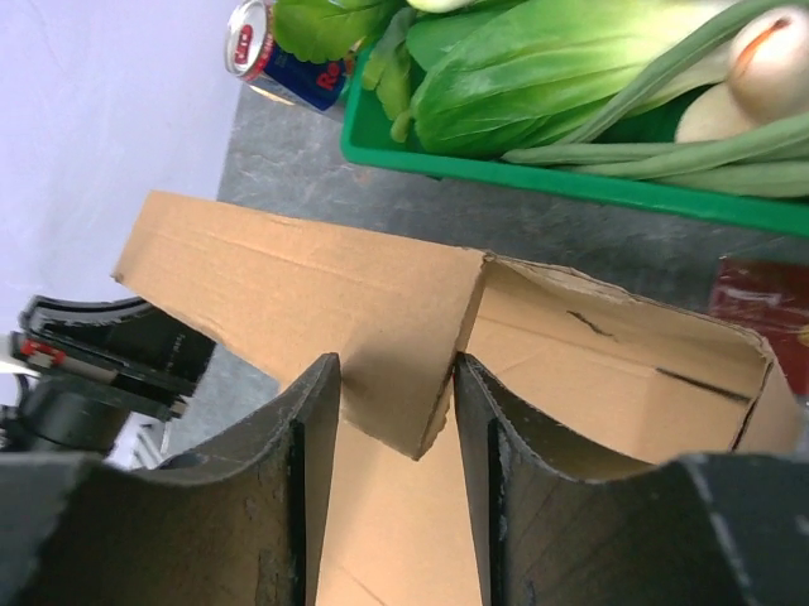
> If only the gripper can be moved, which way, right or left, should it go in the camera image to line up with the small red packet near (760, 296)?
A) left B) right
B)
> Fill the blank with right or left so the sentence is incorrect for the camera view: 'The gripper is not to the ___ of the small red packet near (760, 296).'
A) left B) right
A)
